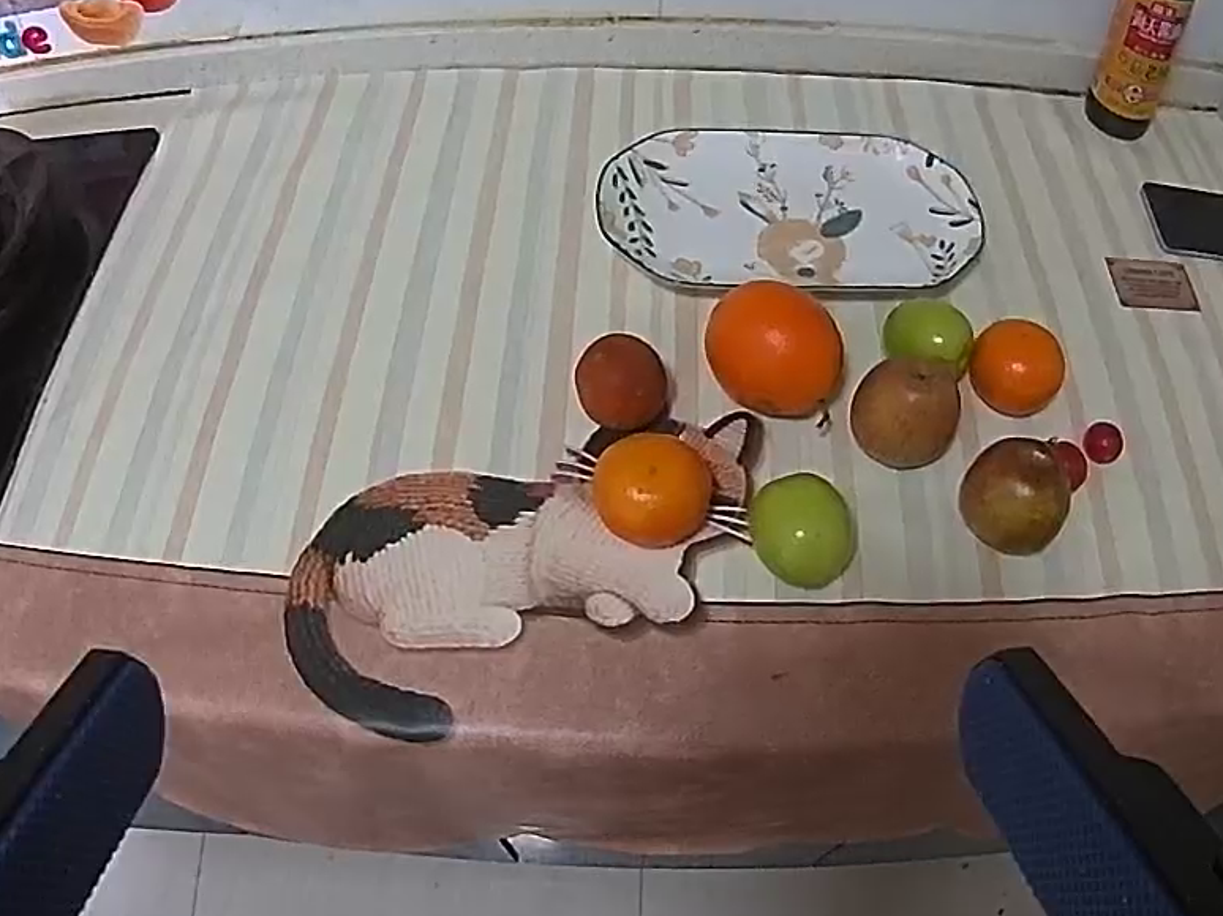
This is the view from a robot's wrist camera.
<question>Would cropping away the left half of the photo leave the green apple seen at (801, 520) in it?</question>
<answer>Yes.</answer>
<question>To set a cup down as far from the green apple as possible, which side of the image should it go on, left or right?</question>
<answer>Left.</answer>
<question>If you read the photo like a line of Hebrew text, does the floral plate seen at (846, 213) come after or before the middle?</question>
<answer>Before.</answer>
<question>Would the floral plate seen at (846, 213) appear on the left or right if this photo were shown unmirrored?</question>
<answer>Right.</answer>
